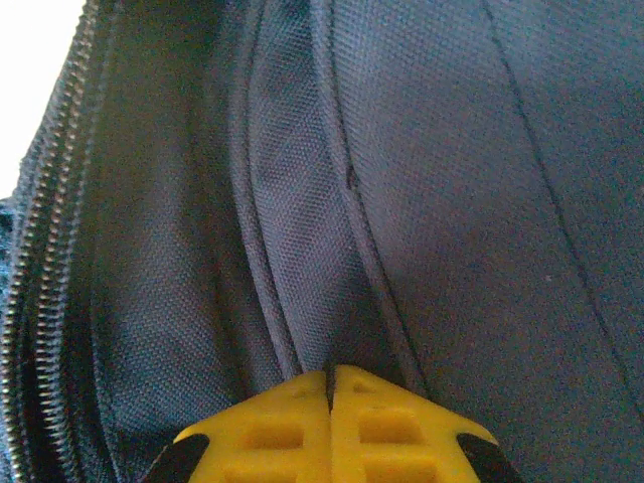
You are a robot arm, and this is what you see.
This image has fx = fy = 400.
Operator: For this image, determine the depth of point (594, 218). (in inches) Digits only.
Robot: 3.3
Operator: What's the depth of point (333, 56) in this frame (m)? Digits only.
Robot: 0.084
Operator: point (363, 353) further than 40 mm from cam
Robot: Yes
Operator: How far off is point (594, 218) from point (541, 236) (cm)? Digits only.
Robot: 1.1
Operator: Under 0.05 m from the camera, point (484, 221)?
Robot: No
